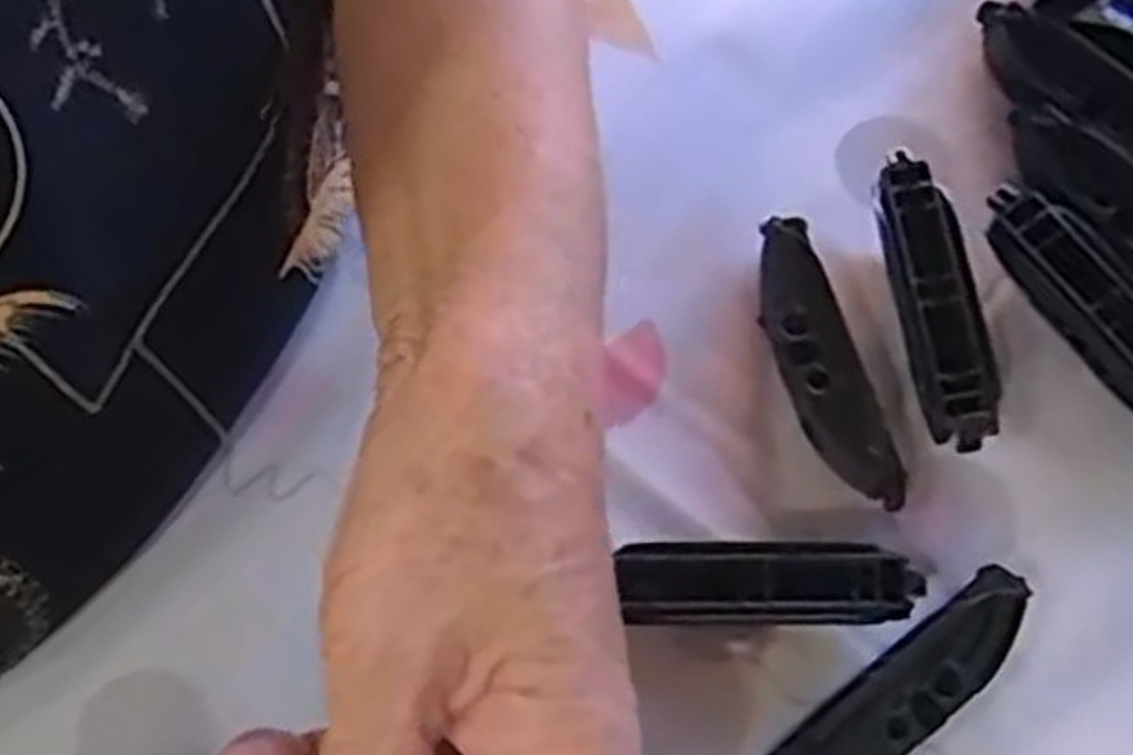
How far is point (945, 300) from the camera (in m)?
0.326
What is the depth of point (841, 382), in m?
0.324
